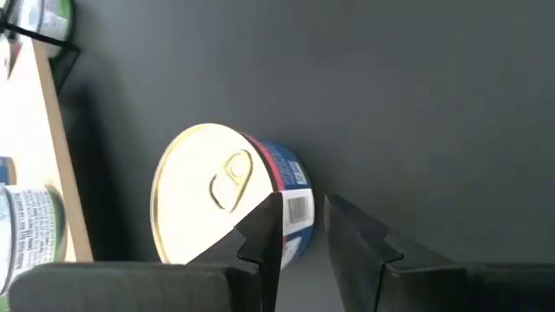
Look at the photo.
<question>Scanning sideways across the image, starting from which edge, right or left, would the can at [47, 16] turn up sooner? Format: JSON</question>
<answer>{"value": "left"}</answer>
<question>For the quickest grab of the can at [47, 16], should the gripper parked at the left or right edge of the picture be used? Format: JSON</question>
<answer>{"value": "left"}</answer>
